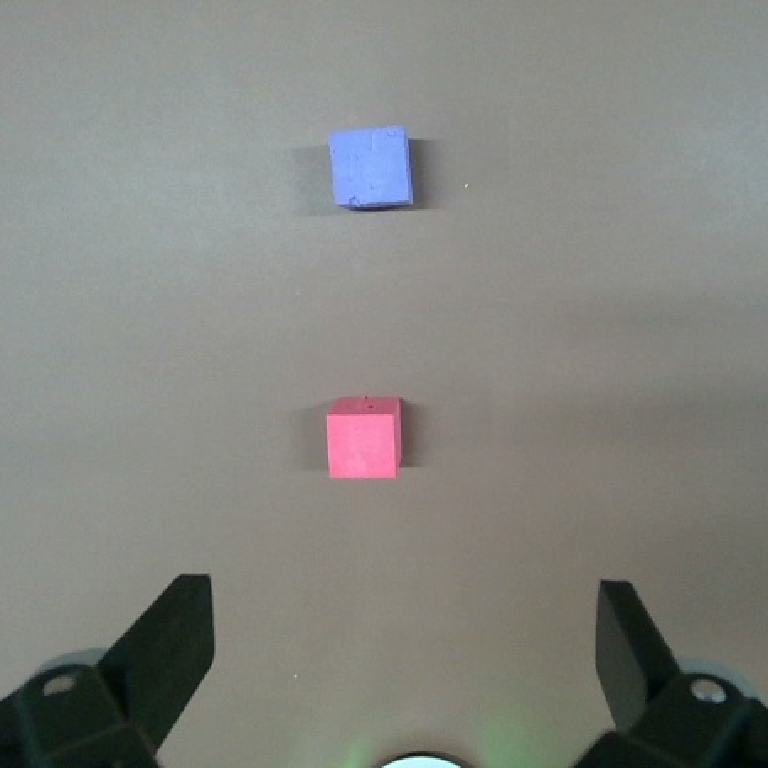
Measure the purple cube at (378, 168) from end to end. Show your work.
Actual size ≈ 6.6 cm
Edge pixels: (330, 171), (411, 166)
Size in pixels = √((411 - 330)² + (171 - 166)²) = 81 px
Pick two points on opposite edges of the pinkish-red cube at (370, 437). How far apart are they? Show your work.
Actual size ≈ 6.5 cm
Edge pixels: (327, 437), (401, 437)
Size in pixels = 401 - 327 = 74 px
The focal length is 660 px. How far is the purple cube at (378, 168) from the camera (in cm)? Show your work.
Depth = focal length × actual size / size in pixels = 660 × 6.6 / 81 = 53.8 cm
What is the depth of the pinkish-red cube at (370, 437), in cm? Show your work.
Depth = focal length × actual size / size in pixels = 660 × 6.5 / 74 = 58.0 cm
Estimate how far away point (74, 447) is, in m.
0.640
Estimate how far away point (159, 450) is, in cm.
64.0
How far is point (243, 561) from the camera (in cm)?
66.2
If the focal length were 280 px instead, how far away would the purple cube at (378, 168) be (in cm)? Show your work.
Depth = focal length × actual size / size in pixels = 280 × 6.6 / 81 = 22.8 cm
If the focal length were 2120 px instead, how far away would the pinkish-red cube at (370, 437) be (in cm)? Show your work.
Depth = focal length × actual size / size in pixels = 2120 × 6.5 / 74 = 186.2 cm
